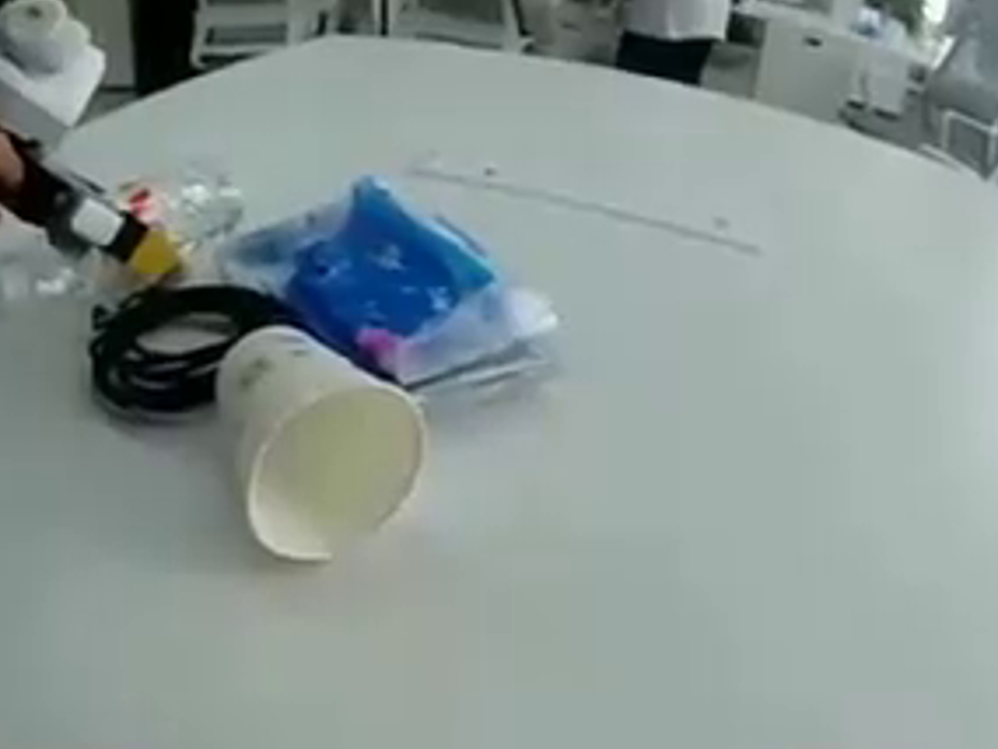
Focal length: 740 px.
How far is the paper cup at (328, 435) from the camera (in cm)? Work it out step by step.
Physical size ≈ 6.8 cm
Opposite edges: (236, 458), (419, 413)
Apparent size = √((419 - 236)² + (458 - 413)²) = 188 px
Distance = focal length · physical size / apparent size = 740 · 6.8 / 188 = 26.8 cm
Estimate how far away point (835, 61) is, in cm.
241.5
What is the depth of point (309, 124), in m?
0.697
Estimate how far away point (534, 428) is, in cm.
34.7
